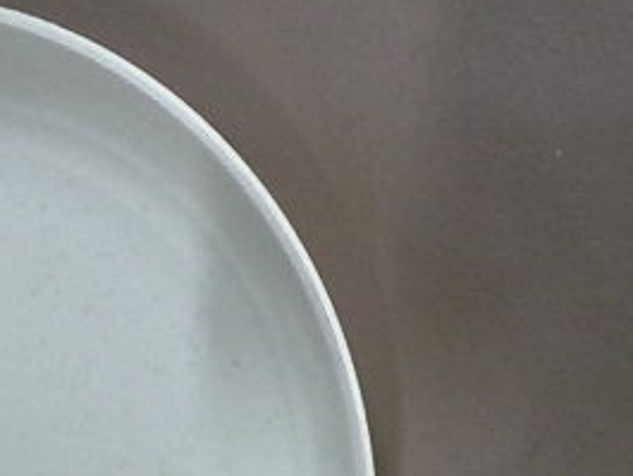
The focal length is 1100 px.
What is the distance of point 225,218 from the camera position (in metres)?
0.229

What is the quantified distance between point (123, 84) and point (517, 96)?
79 mm

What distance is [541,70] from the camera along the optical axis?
22.4 cm

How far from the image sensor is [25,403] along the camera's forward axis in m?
0.250

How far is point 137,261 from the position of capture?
241mm

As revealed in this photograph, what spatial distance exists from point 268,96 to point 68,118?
4.1cm

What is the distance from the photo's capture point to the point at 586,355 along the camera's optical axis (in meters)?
0.223

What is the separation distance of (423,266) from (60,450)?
0.281 feet

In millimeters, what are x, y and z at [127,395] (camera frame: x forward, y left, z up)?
(244, 39, -32)

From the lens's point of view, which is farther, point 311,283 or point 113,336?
point 113,336

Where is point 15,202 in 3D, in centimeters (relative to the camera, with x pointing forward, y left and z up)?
(24.9, 6.3, 0.8)

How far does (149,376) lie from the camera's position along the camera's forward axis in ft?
0.795

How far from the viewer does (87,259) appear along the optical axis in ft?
0.804

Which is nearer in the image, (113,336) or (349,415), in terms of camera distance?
(349,415)

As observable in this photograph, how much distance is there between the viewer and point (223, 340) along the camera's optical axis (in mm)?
236

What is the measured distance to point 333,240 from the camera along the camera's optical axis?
0.779 ft

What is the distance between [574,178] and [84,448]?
117 mm

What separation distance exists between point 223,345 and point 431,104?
66 mm

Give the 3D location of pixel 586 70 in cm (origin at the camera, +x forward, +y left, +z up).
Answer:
(22.1, -5.5, 3.4)

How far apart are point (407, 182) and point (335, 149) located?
1.7cm

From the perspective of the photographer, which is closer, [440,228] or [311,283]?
[311,283]
